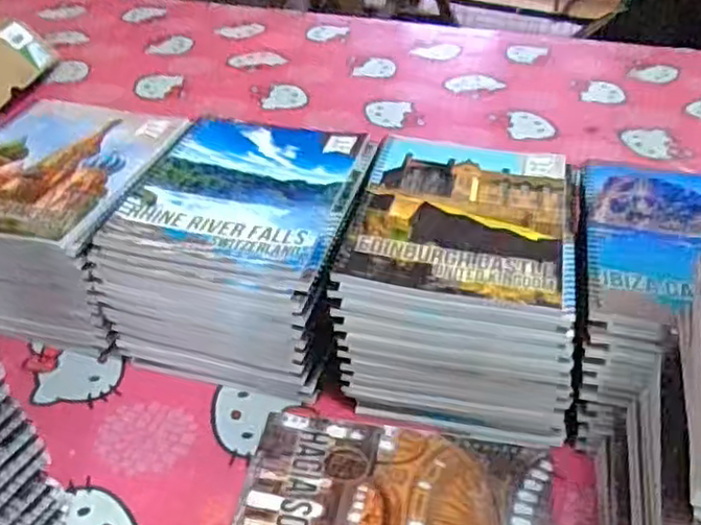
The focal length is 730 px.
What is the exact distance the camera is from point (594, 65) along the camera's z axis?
106.2cm

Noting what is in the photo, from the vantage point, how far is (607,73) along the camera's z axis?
1047 mm

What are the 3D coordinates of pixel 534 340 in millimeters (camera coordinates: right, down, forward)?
(116, 49, 456)

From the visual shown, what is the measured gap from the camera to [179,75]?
3.326 feet

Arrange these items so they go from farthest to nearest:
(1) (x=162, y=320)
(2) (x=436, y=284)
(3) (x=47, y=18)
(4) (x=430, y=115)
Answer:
(3) (x=47, y=18), (4) (x=430, y=115), (1) (x=162, y=320), (2) (x=436, y=284)

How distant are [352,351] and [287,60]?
0.68 m

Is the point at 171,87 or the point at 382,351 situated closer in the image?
the point at 382,351

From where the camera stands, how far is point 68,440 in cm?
50.3

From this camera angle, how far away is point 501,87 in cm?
101.7

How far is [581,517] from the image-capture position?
459 mm

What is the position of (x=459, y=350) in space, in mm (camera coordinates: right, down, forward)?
(71, 57, 474)

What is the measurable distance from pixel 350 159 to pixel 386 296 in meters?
0.16

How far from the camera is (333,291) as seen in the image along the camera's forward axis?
1.538 feet

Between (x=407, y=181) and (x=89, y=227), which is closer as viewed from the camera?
(x=89, y=227)

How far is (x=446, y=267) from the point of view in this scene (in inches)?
18.63

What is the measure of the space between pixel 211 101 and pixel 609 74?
1.856 ft

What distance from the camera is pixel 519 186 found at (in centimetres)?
55.3

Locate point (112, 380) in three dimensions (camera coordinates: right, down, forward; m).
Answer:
(-0.180, 0.089, 0.549)

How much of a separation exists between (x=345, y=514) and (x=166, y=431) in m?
0.14

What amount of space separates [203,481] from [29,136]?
330mm

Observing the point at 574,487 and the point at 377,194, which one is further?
the point at 377,194

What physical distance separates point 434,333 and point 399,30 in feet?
2.81

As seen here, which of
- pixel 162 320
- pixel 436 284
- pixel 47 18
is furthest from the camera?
pixel 47 18
